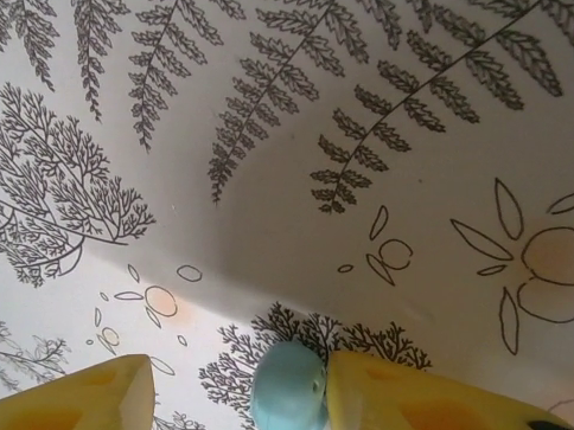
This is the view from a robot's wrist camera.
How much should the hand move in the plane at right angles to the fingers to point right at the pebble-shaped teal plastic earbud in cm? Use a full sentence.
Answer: For a straight-on approach to the pebble-shaped teal plastic earbud, shift the end effector 1.0 centimeters to the right and 0.7 centimeters down.
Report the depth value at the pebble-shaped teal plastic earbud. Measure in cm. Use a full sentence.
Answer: In this image, the depth of the pebble-shaped teal plastic earbud is roughly 9.5 centimeters.
